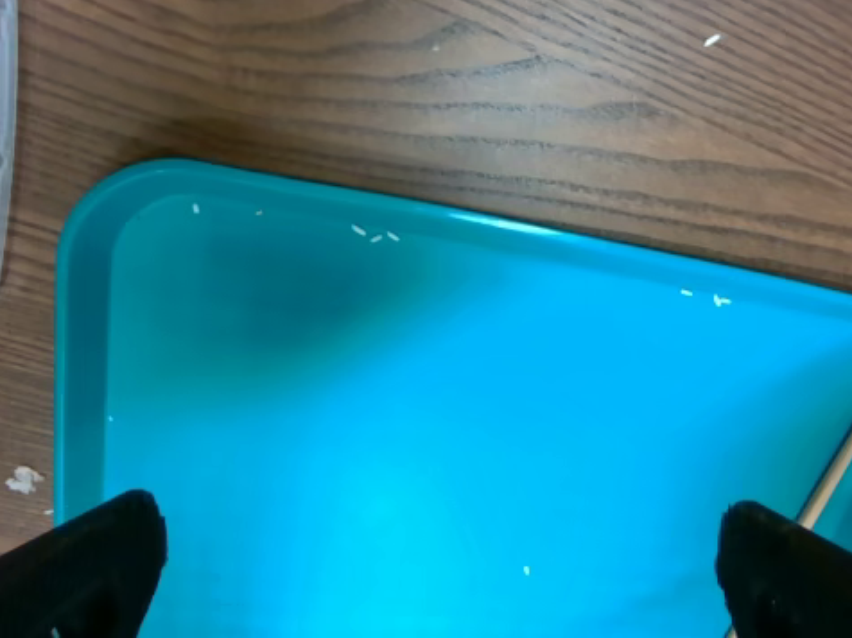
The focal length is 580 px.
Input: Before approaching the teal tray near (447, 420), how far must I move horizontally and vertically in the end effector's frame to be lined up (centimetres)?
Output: Right by 0.3 cm / down by 9.2 cm.
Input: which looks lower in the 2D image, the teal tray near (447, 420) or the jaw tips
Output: The jaw tips.
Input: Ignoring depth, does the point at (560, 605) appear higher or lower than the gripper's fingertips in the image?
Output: Lower.
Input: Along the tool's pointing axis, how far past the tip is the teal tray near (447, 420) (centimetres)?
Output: About 15.4 cm.
